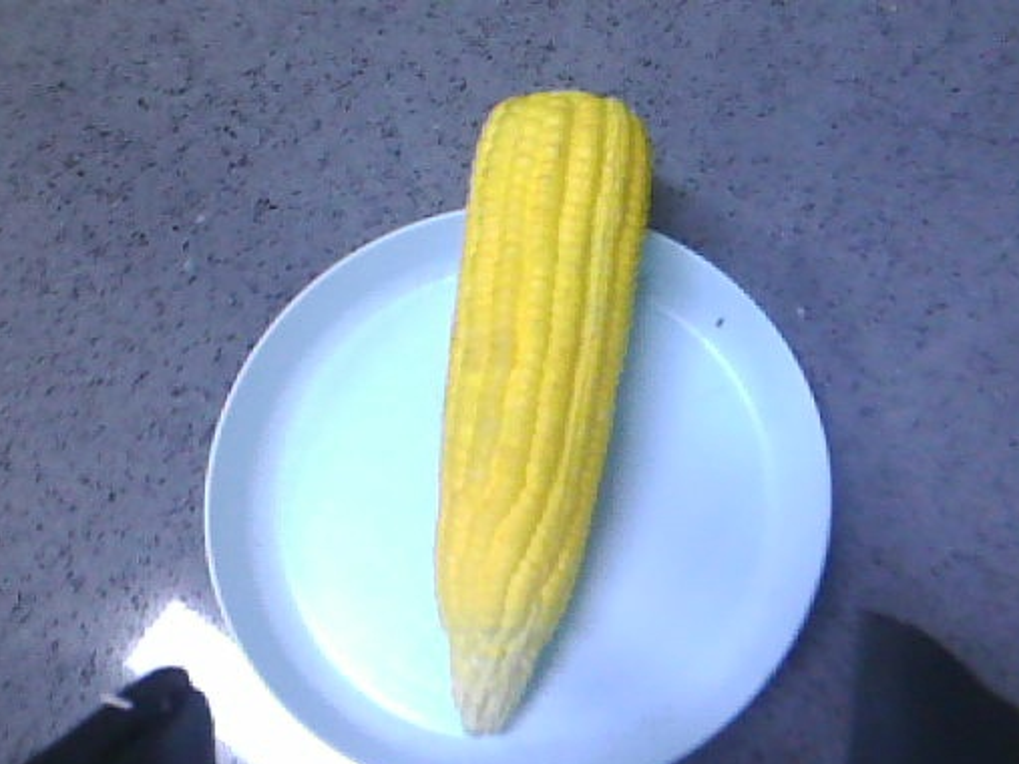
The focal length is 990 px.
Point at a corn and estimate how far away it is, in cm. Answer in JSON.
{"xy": [559, 192], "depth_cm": 27.1}
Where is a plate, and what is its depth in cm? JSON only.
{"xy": [712, 521], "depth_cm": 30.1}
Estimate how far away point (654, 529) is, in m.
0.302
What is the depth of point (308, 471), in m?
0.316
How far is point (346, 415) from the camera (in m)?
0.321
